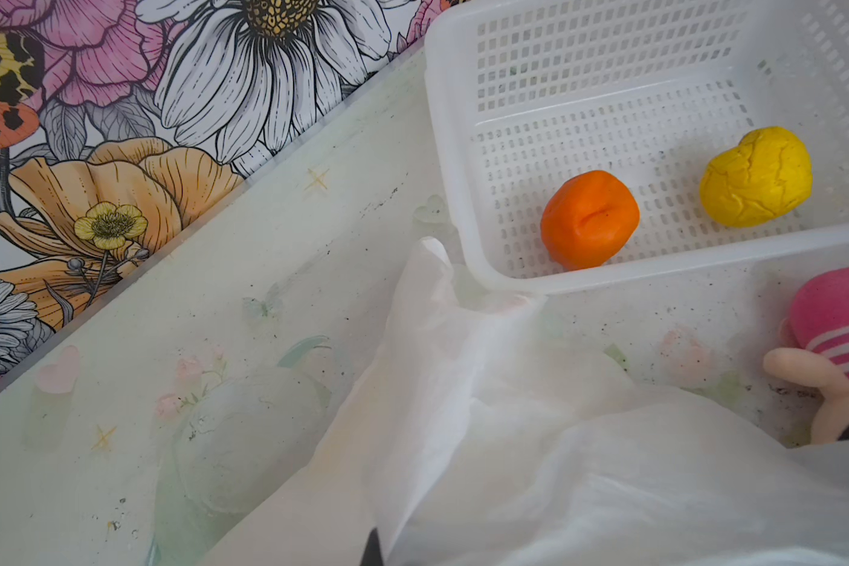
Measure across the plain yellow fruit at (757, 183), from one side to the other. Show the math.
True size ≈ 6.2 cm
Edges: (738, 144), (775, 218)
Size in the image = √((775 − 738)² + (218 − 144)²) = 83 px
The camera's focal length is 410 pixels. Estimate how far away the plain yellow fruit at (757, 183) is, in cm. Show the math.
Depth = focal length × true size ÷ size in the image = 410 × 6.2 ÷ 83 = 30.6 cm
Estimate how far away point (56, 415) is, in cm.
42.1
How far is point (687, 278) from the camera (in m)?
0.36
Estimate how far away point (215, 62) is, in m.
0.39
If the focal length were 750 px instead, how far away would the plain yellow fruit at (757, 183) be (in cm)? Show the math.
Depth = focal length × true size ÷ size in the image = 750 × 6.2 ÷ 83 = 56.0 cm
